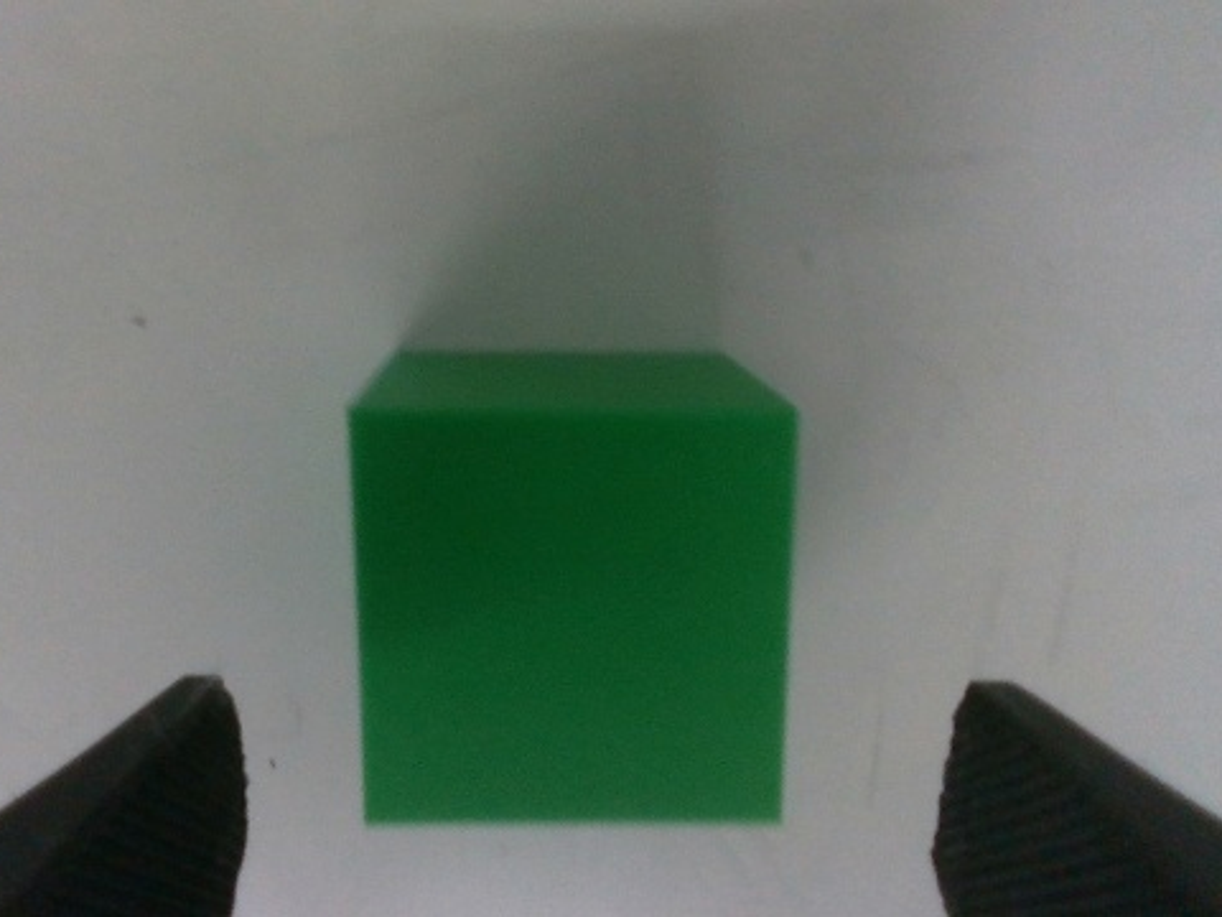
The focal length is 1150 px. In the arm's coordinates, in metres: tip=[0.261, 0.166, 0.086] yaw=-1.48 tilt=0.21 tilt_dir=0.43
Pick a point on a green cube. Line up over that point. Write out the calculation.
Green cube: pixel (571, 617)
Spot straight below the gripper: (600, 680)
Offset right in the picture ≈ -0.003 m
Offset up in the picture ≈ 0.008 m
Picture right, in the arm's axes = (cos(yaw), sin(yaw)) = (cos(-1.48), sin(-1.48)) = (0.091, -0.996)
Picture up, in the arm's axes = (-sin(yaw), cos(yaw)) = (0.996, 0.091)
Move = offset right · picture right + offset up · picture up = -0.003 · (0.091, -0.996) + 0.008 · (0.996, 0.091) = (0.008, 0.004) m
Goal = tip + move = (0.261, 0.166) + (0.008, 0.004) = (0.269, 0.170) m
Distance to move = √(0.008² + 0.004²) = 0.009 m
Lined up already (within 0.02 m)? 0.009 < 0.02, so yes
